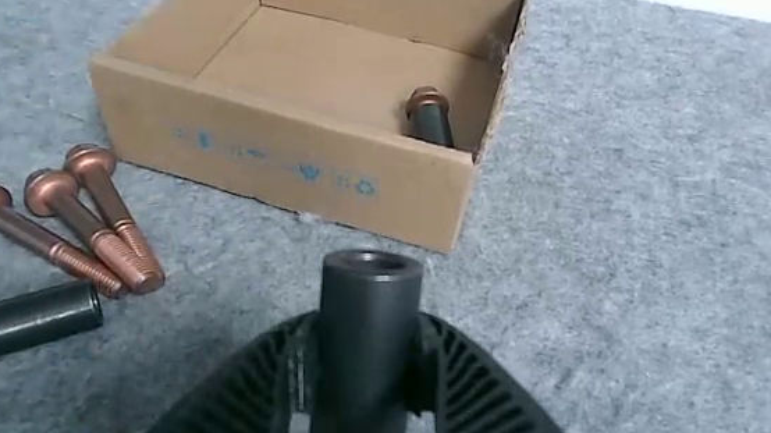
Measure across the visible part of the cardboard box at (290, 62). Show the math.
Real size ≈ 16.9 cm
Edges: (138, 22), (496, 117)
Apparent size = √((496 - 138)² + (117 - 22)²) = 370 px
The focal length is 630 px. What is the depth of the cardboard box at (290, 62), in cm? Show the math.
Distance from the camera = focal length · real size / apparent size = 630 · 16.9 / 370 = 28.8 cm
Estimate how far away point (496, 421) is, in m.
0.10
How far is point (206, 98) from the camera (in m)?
0.23
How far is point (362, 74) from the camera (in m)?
0.33
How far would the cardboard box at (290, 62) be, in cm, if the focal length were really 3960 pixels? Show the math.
Distance from the camera = focal length · real size / apparent size = 3960 · 16.9 / 370 = 180.9 cm
